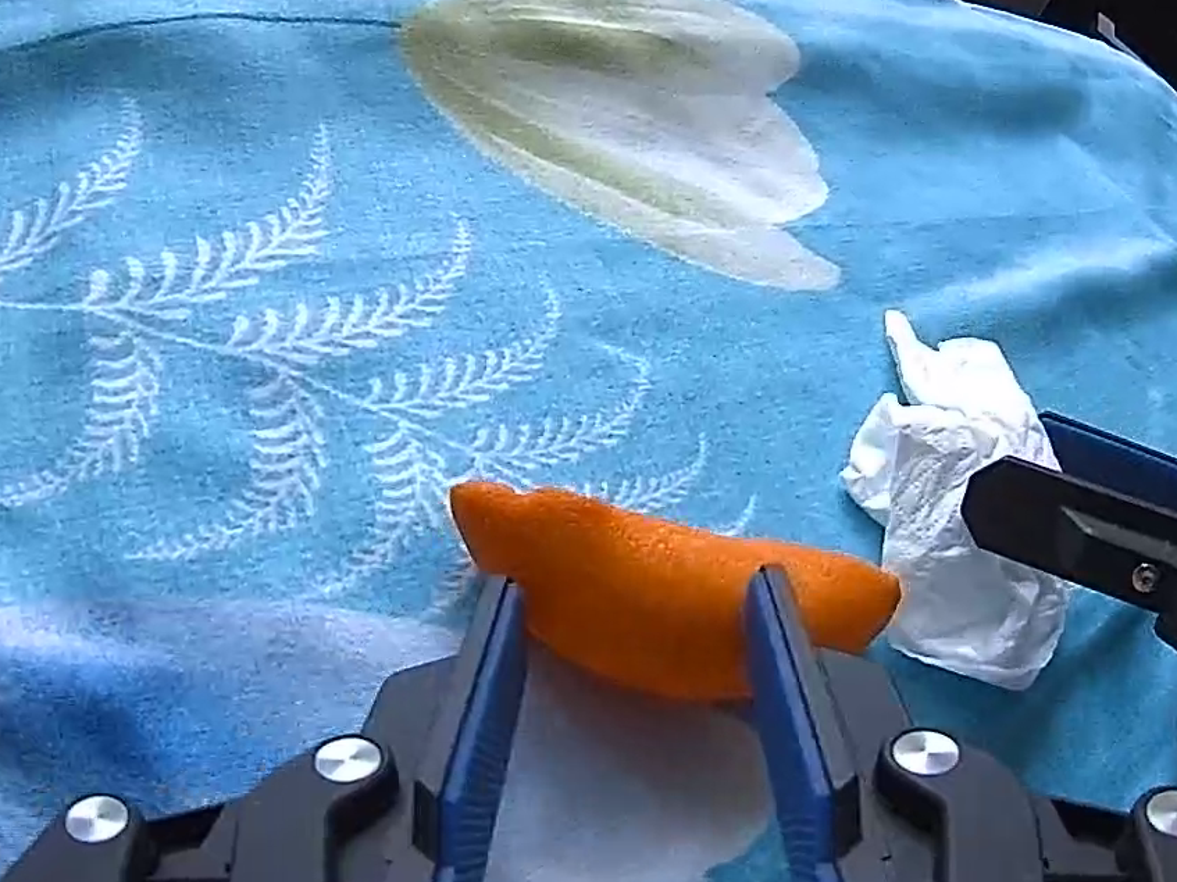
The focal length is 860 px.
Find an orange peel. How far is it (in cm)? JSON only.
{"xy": [664, 595], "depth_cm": 12.8}
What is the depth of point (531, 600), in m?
0.132
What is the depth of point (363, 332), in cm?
16.2
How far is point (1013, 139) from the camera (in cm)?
32.4
